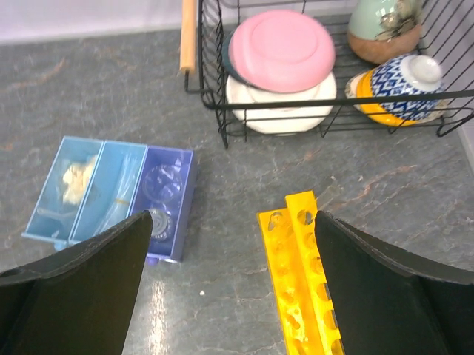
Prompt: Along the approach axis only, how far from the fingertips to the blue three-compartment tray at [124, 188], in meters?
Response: about 0.234m

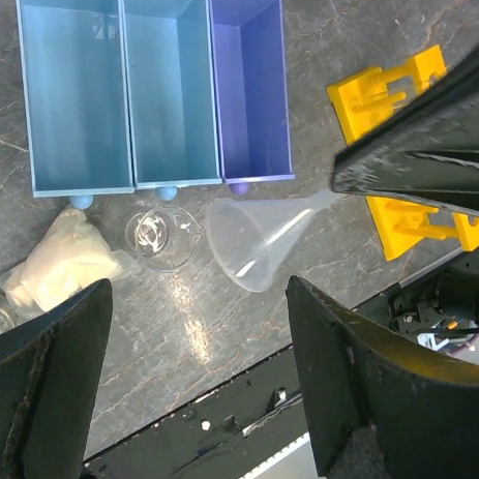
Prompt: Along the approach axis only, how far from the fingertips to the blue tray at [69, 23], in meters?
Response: about 0.295m

